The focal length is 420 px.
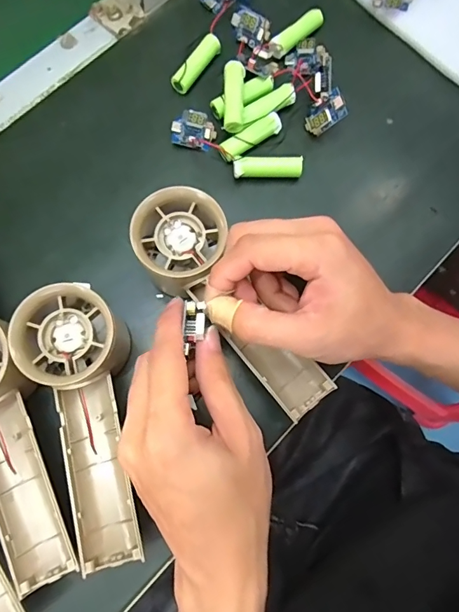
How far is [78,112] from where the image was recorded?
32.9 cm

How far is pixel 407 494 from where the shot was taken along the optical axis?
0.361 meters

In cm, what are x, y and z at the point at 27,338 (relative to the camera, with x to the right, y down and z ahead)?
(-11.5, 1.8, 23.9)

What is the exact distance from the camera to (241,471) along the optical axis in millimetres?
198

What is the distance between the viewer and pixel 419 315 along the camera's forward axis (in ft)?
0.851

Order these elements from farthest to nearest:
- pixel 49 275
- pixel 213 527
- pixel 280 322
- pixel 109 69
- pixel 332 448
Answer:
pixel 332 448
pixel 109 69
pixel 49 275
pixel 280 322
pixel 213 527

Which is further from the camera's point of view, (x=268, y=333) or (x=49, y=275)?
(x=49, y=275)

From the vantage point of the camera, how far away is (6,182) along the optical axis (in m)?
0.315

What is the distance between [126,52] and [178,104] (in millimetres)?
64

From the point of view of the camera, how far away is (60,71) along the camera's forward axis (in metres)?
0.337

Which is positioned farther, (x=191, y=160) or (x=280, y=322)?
(x=191, y=160)

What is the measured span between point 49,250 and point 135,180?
0.081 m

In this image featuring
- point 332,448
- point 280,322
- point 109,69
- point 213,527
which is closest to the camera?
point 213,527

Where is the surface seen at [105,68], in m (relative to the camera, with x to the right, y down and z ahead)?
(-0.099, -0.190, 0.337)

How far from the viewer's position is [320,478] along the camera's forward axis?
1.416 ft

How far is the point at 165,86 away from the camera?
13.21 inches

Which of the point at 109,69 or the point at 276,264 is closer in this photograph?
the point at 276,264

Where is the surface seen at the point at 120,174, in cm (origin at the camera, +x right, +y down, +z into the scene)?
(-8.3, -10.0, 32.0)

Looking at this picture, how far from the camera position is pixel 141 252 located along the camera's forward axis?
248mm

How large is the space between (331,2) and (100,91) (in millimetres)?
209

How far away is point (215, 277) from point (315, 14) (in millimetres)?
255

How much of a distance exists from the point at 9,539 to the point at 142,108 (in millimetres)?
305

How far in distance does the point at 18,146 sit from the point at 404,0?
1.072 feet
